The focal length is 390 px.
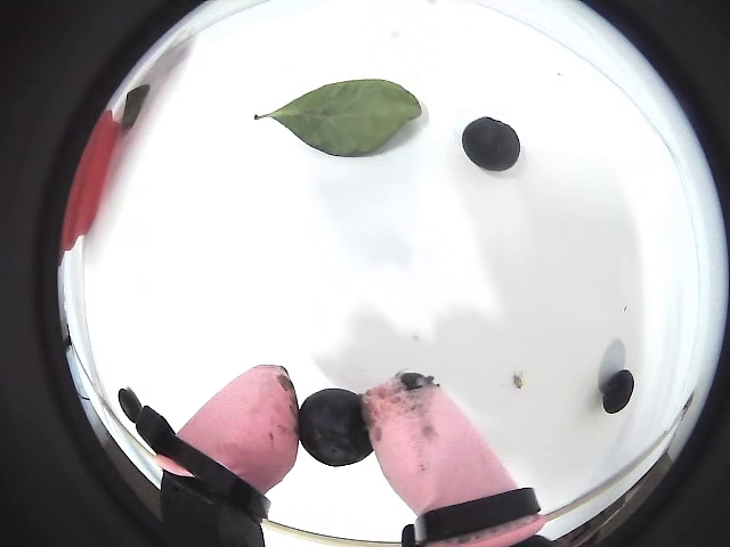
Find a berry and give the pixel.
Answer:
(333,427)

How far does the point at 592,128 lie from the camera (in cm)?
15.1
